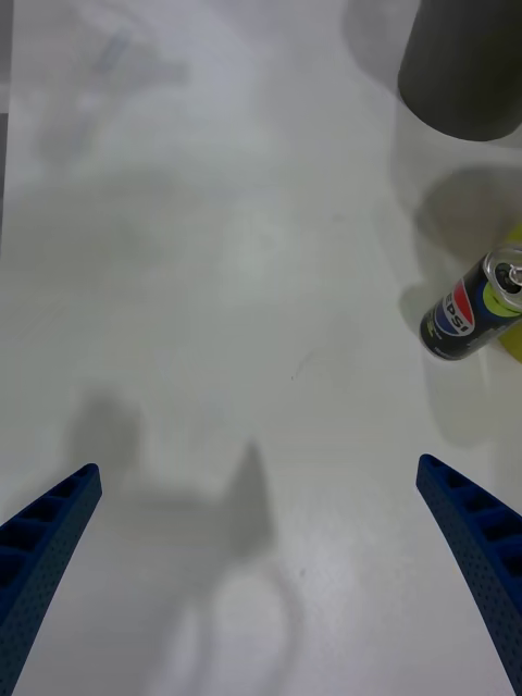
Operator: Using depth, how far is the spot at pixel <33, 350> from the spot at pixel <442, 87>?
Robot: 0.462 metres
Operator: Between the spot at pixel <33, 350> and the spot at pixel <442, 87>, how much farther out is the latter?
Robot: 0.110 metres
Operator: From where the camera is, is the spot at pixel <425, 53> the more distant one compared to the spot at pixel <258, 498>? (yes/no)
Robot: Yes
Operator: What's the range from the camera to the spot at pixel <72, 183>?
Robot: 0.380 metres
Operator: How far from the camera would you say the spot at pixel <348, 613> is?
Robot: 0.289 metres
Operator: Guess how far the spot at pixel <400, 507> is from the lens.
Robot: 0.320 metres
